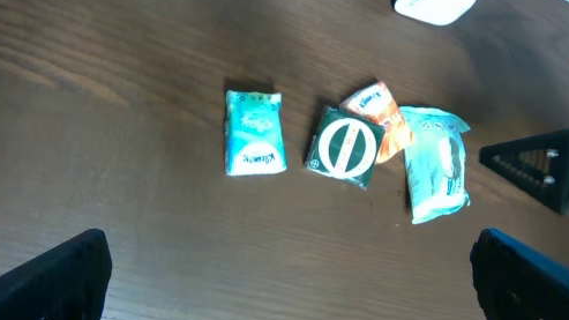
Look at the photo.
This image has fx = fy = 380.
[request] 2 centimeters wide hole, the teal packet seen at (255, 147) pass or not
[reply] no
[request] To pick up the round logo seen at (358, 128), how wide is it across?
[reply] My estimate is 5.5 centimeters.
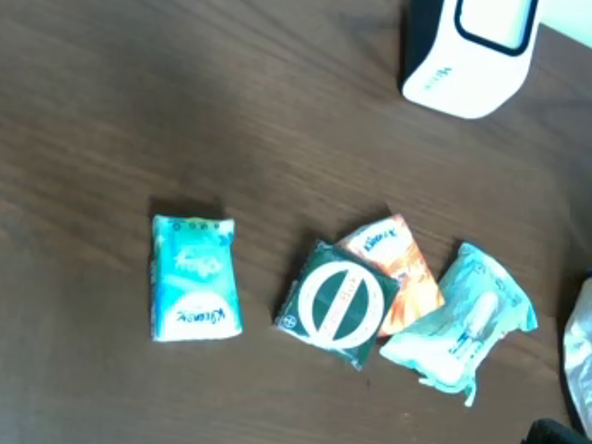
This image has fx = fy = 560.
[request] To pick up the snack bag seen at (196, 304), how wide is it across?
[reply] My estimate is 4.9 centimeters.
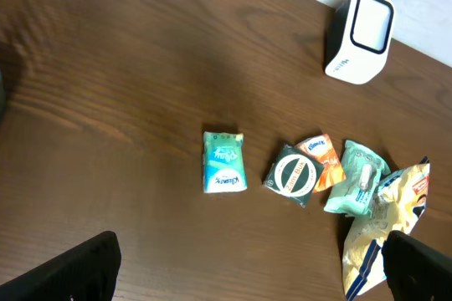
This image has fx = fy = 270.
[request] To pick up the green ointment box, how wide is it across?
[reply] My estimate is 5.9 centimeters.
